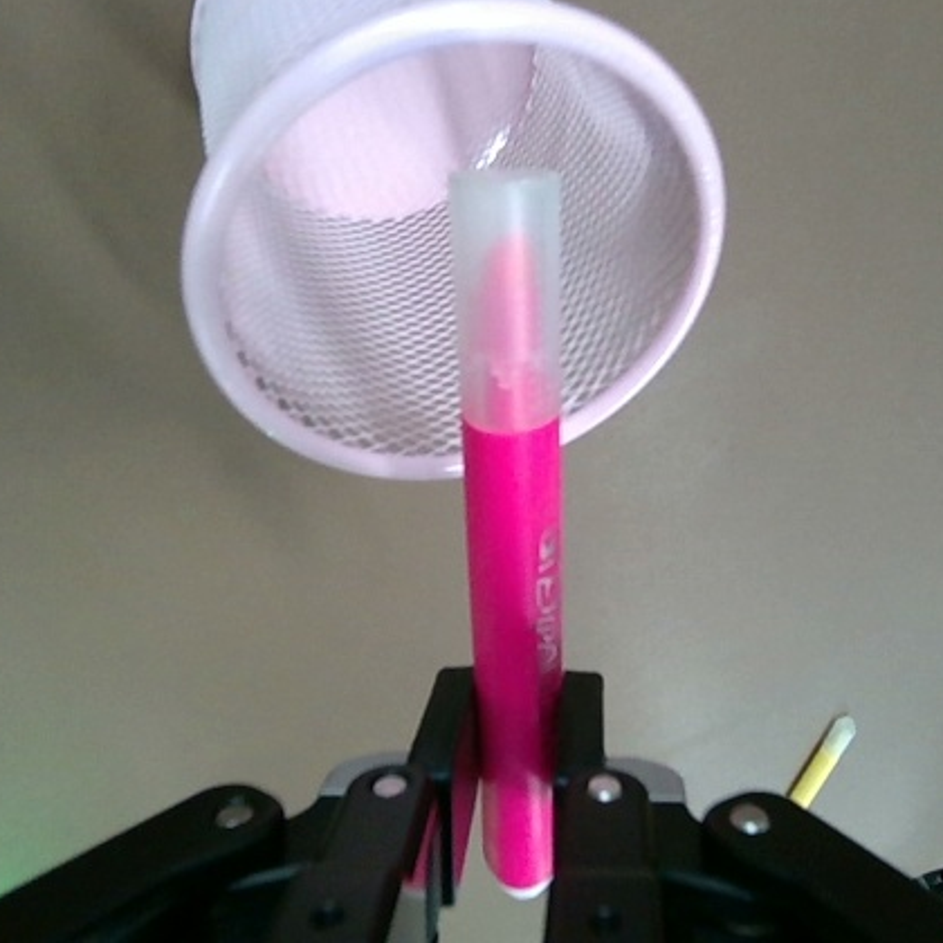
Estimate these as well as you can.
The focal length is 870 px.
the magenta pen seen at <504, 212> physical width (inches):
0.6
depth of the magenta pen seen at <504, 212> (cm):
11.7
